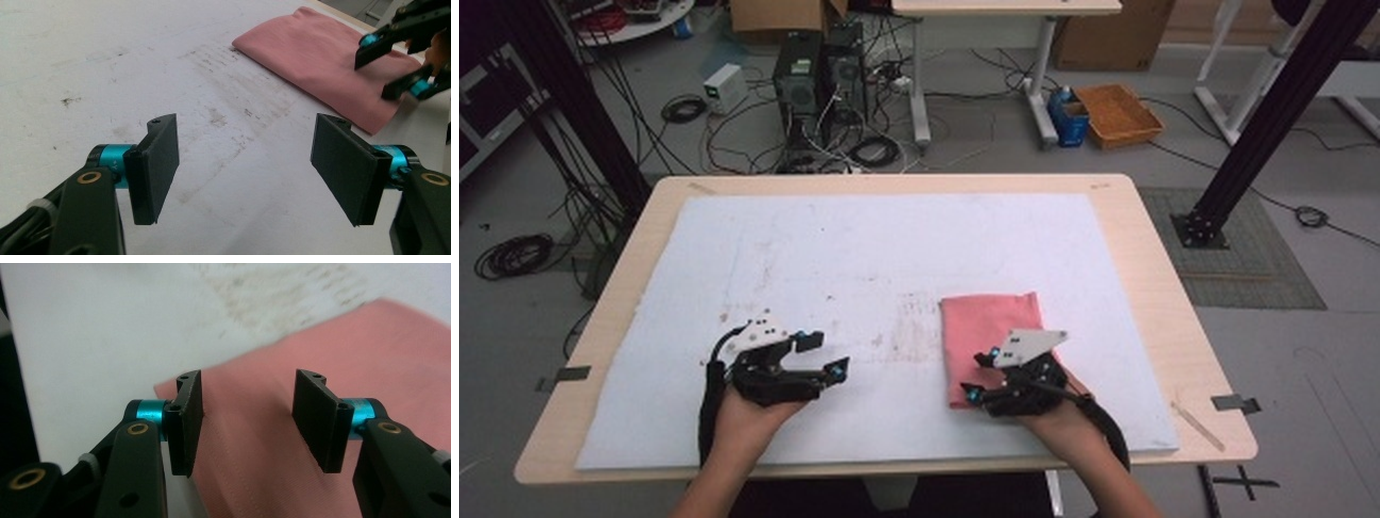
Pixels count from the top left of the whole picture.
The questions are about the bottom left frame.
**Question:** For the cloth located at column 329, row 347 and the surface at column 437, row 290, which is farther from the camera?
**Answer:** The surface at column 437, row 290.

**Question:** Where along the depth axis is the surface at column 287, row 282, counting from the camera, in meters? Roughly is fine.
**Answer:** 0.19 m.

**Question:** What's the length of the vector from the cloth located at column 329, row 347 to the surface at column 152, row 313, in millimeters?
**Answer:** 129 mm.

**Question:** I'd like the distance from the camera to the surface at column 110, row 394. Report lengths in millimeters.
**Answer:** 135 mm.

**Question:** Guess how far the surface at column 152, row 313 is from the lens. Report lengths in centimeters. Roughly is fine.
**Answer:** 17 cm.

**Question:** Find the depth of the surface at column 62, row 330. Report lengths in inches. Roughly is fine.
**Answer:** 6 in.

